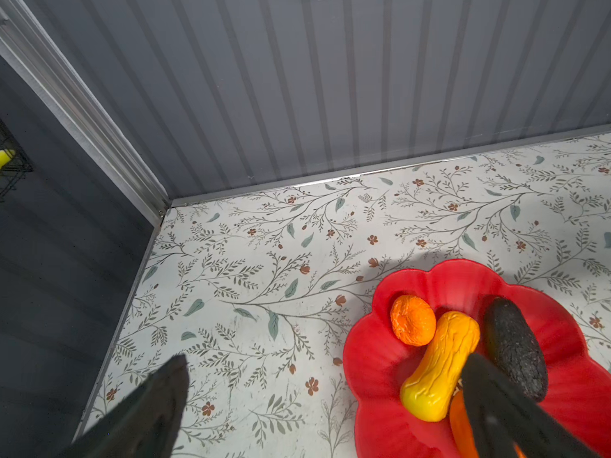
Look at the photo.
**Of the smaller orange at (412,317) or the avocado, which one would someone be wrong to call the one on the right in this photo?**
the smaller orange

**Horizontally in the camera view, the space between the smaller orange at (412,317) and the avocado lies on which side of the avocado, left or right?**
left

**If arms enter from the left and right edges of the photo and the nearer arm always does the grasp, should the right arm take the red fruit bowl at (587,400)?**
yes

